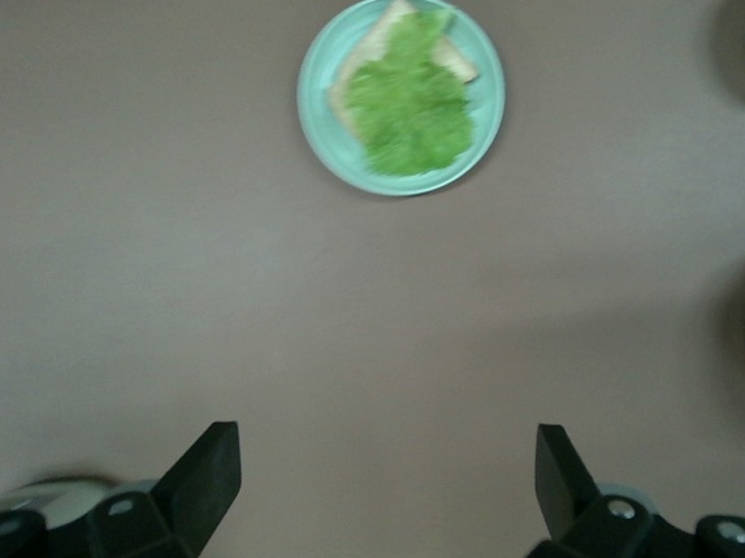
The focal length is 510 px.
Please state the horizontal and vertical adjustment that aligns the gripper's axis with the blue plate at (332, 142). (Unit: millimeters)
left: 78mm; up: 154mm

Along the approach axis, how far is the blue plate at (332, 142) ahead of the jaws (millimeters)?
~358mm

